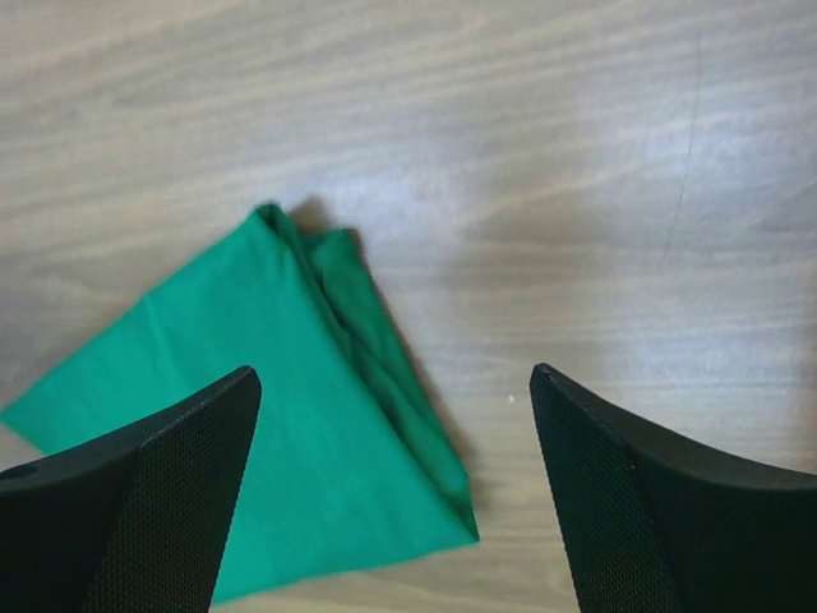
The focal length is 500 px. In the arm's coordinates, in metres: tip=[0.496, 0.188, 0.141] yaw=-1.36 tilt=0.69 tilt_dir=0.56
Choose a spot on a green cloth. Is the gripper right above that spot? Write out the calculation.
Green cloth: pixel (355, 479)
Where the gripper would land: (463, 294)
Error right in the picture ≈ -0.052 m
Error up in the picture ≈ -0.097 m
Picture right, in the arm's axes = (cos(yaw), sin(yaw)) = (cos(-1.36), sin(-1.36)) = (0.209, -0.978)
Picture up, in the arm's axes = (-sin(yaw), cos(yaw)) = (0.978, 0.209)
Move = error right * picture right + error up * picture up = -0.052 * (0.209, -0.978) + (-0.097) * (0.978, 0.209) = (-0.106, 0.031) m
New position = tip + move = (0.496, 0.188) + (-0.106, 0.031) = (0.390, 0.219) m
Length of the move = sqrt((-0.106)^2 + 0.031^2) = 0.110 m
Lined up (within 0.02 m)? 0.110 >= 0.02, so no
